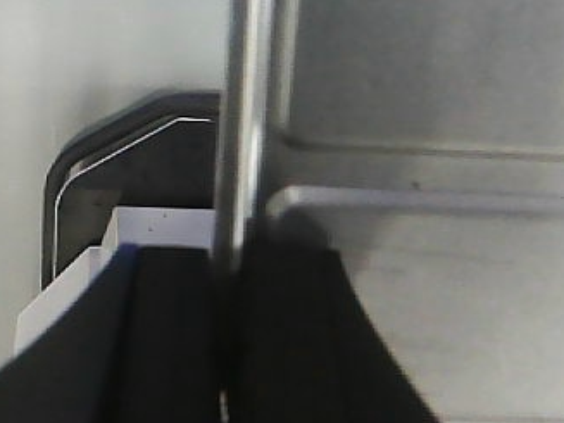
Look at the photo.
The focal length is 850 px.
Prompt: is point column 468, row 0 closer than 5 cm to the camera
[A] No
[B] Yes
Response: A

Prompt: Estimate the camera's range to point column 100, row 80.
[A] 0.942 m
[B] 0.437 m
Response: A

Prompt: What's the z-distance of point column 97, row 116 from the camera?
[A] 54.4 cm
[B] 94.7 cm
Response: B

